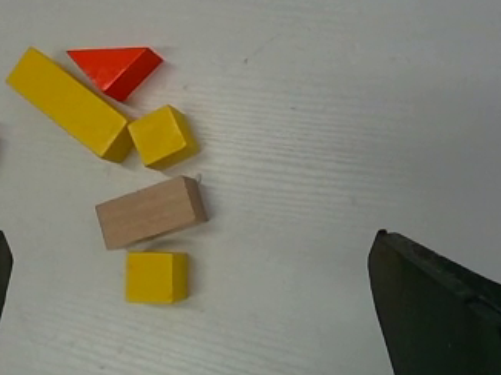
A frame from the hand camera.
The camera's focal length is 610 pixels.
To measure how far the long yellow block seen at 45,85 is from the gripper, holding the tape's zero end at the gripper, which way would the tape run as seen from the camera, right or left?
left

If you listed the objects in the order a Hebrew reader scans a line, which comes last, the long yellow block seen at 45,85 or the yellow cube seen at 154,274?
the long yellow block

